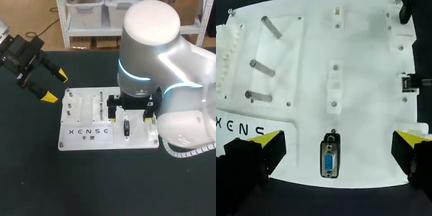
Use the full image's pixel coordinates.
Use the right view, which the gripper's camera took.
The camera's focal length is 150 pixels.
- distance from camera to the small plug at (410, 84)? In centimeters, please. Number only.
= 13
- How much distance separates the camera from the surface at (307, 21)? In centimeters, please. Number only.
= 17
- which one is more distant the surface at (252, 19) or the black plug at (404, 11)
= surface at (252, 19)
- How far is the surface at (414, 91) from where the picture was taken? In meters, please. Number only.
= 0.13
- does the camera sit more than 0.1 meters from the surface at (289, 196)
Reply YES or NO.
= YES
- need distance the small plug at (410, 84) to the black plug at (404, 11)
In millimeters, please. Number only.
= 77
